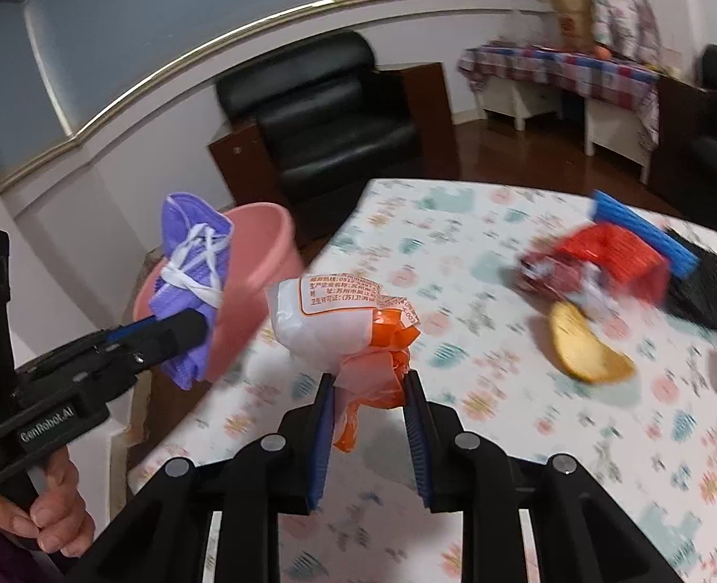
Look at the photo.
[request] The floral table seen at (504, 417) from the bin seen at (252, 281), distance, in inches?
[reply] 8.9 in
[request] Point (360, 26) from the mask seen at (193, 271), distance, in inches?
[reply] 73.6 in
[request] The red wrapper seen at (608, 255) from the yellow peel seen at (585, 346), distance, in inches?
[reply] 2.4 in
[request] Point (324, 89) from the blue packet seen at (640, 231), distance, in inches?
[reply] 60.0 in
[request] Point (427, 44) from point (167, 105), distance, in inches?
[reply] 59.4 in
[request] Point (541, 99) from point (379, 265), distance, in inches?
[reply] 79.2 in
